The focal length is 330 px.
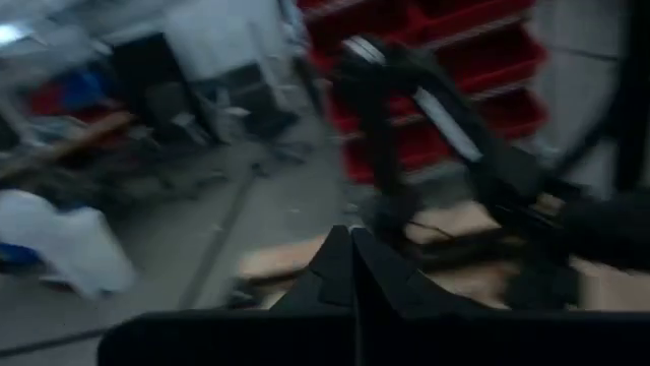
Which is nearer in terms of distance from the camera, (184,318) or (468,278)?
(184,318)

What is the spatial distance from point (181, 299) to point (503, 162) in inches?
84.80

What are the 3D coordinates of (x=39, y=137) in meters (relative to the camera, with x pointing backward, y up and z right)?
(-2.673, 0.417, -2.367)

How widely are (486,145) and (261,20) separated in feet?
11.298

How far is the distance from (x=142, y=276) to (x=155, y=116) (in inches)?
61.16

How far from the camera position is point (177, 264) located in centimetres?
238.4

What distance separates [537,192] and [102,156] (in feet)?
11.532

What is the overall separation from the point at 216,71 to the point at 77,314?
245.2 cm

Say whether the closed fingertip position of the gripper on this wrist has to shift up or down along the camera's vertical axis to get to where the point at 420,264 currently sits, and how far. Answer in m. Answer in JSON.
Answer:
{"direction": "down", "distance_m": 0.123}

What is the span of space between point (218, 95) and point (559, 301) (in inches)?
140.84

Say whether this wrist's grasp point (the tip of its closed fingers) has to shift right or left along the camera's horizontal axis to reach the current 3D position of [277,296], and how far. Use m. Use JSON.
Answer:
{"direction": "left", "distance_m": 0.113}

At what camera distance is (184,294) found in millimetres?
2088

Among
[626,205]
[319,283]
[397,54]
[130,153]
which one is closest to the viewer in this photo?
[319,283]

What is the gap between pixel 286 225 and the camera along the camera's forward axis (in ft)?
7.804

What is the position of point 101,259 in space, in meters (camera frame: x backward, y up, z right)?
(-2.137, -0.467, -1.483)

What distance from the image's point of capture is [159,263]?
8.042ft

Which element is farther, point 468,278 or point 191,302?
point 191,302

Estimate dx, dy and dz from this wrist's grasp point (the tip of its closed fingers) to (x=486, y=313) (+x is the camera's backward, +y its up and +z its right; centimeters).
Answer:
(7.3, 0.5, 0.8)

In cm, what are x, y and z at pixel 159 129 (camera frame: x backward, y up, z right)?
(-312.1, 56.1, -159.5)

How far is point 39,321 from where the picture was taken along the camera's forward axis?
2.317 meters

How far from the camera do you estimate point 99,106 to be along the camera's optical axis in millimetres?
3073

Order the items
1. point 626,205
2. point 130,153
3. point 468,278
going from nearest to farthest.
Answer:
point 626,205, point 468,278, point 130,153

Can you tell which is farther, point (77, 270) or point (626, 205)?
point (77, 270)

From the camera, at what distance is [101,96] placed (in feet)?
10.048

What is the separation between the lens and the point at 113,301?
2.253 meters

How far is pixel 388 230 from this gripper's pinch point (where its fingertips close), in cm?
46.4

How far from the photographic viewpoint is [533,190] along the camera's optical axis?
0.358 metres
